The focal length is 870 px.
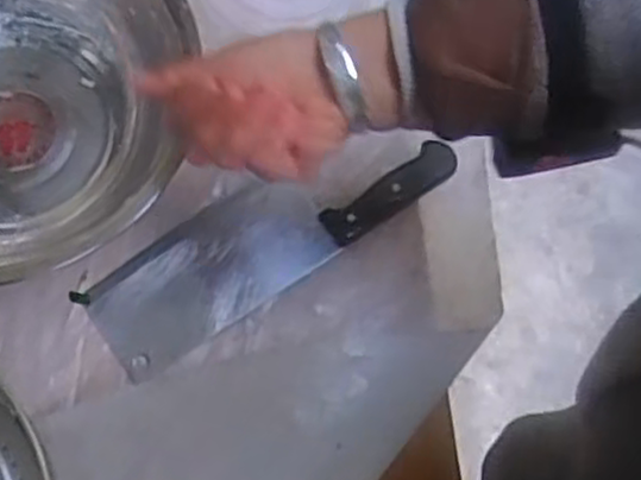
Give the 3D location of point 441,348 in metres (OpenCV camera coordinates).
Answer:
(0.073, 0.066, 0.538)

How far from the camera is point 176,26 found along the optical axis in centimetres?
58.7

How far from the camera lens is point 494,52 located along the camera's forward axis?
0.435 meters

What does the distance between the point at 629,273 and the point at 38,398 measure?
1327 mm

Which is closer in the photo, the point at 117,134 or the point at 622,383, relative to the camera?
the point at 622,383

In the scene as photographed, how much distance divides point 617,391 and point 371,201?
322mm

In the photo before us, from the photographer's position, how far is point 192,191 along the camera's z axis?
2.041 feet

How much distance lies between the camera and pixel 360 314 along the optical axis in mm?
629

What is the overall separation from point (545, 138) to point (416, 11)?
102mm

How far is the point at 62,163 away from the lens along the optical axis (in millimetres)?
632

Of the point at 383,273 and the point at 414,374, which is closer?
the point at 414,374

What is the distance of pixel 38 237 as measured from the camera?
585mm

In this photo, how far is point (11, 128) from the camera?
0.641 metres

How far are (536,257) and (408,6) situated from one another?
125.5 centimetres

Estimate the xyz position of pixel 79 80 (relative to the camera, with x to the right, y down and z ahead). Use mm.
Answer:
(-186, -123, 655)

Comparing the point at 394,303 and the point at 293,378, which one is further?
the point at 394,303

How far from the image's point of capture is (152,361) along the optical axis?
0.603 metres

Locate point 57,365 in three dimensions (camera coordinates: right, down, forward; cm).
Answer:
(-18.1, 8.6, 59.5)

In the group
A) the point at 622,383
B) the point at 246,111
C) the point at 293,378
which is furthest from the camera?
the point at 293,378

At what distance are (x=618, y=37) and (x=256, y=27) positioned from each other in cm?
25.6

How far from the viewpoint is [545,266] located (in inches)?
64.72

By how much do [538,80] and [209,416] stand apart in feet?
0.869

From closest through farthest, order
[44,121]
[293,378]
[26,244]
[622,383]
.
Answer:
[622,383]
[293,378]
[26,244]
[44,121]
